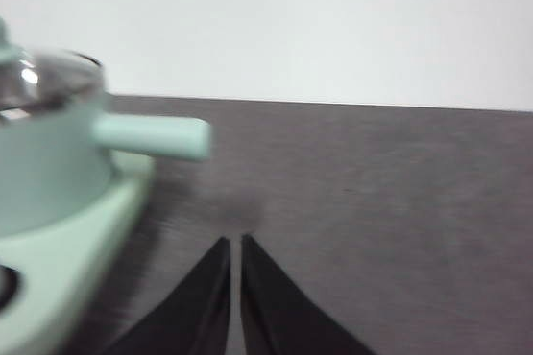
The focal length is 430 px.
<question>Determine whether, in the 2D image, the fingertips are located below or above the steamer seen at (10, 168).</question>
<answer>below</answer>
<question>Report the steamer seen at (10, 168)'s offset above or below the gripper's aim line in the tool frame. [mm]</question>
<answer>41 mm down</answer>
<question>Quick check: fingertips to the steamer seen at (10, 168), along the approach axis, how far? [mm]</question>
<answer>151 mm</answer>
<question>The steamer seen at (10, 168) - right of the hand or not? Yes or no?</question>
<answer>no</answer>
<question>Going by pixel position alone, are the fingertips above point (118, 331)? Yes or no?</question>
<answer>yes</answer>
